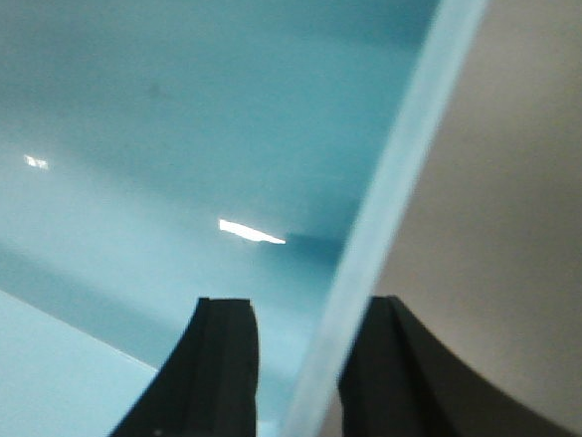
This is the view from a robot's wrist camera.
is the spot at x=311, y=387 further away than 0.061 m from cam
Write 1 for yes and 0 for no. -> 1
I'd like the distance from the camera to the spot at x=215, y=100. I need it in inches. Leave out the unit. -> 8.3
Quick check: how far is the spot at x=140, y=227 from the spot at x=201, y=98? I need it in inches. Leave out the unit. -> 2.5
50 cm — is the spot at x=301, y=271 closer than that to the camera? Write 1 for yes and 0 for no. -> 1
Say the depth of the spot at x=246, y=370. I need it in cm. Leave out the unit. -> 8.6
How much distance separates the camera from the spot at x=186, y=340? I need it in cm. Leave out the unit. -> 9.3
